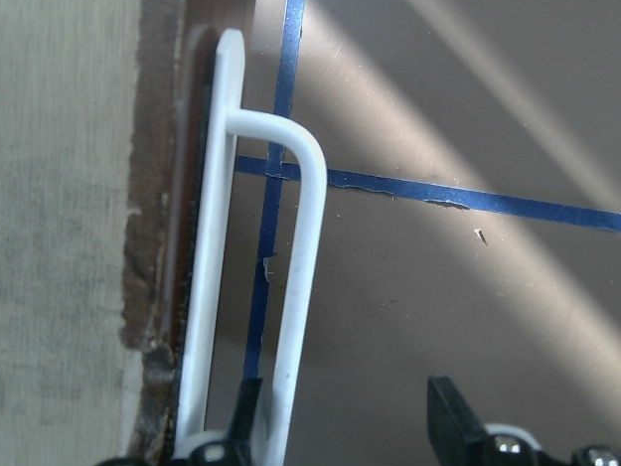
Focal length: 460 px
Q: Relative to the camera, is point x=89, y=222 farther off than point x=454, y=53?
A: No
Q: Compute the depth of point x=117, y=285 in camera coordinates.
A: Roughly 0.178 m
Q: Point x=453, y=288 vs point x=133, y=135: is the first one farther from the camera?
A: Yes
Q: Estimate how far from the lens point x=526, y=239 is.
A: Roughly 0.254 m
